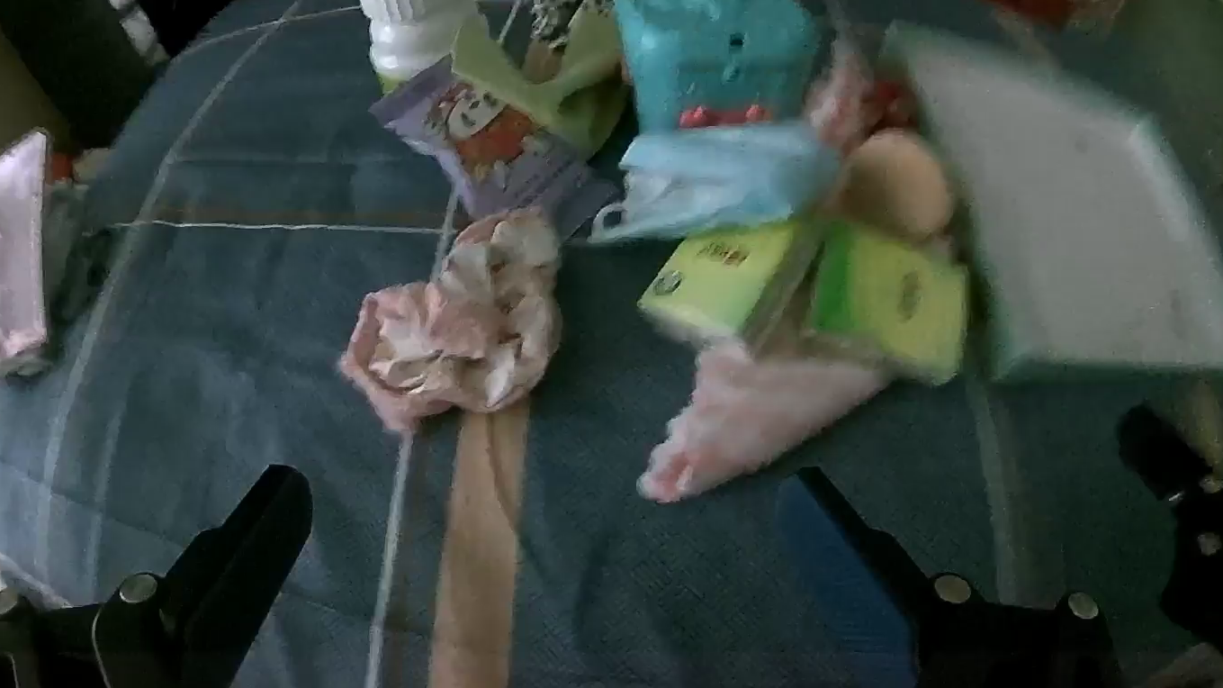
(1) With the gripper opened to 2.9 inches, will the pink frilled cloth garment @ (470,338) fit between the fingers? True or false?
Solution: true
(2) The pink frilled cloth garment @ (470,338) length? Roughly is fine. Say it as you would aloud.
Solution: three inches
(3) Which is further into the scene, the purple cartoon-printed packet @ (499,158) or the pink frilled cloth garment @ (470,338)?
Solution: the purple cartoon-printed packet
